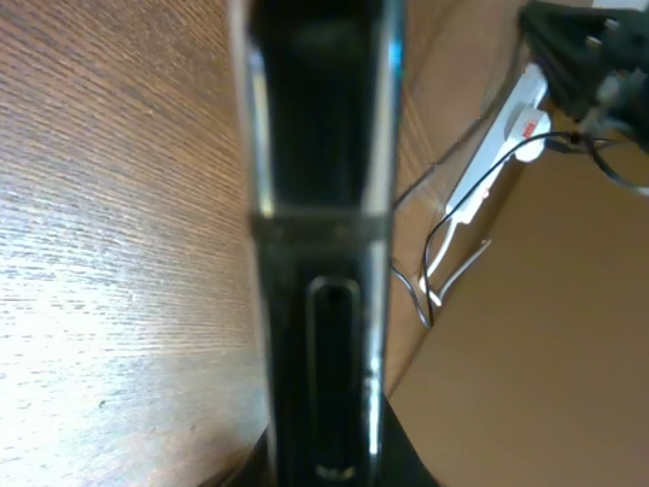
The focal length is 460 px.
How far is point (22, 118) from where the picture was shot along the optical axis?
13.2cm

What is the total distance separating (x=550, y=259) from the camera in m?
0.871

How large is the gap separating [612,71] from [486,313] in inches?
26.33

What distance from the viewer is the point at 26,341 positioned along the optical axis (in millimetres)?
170

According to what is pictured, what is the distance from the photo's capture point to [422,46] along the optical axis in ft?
0.996

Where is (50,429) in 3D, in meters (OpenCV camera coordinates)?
(-0.117, 0.080, 0.202)

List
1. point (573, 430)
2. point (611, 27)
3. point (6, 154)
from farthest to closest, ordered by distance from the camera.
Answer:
1. point (573, 430)
2. point (611, 27)
3. point (6, 154)

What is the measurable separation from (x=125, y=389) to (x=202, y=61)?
0.523 ft

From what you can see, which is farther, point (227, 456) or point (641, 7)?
point (641, 7)

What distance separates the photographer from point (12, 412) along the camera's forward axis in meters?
0.180

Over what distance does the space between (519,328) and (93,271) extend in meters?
0.846

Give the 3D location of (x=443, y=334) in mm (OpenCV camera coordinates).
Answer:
(240, 182, 917)

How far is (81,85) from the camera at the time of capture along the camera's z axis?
0.461 feet

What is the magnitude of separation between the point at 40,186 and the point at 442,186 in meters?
0.416

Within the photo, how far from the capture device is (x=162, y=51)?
15.6cm

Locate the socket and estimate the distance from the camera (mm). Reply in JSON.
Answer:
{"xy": [503, 141], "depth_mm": 533}

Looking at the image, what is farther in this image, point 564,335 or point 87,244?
point 564,335

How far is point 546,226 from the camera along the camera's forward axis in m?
0.886
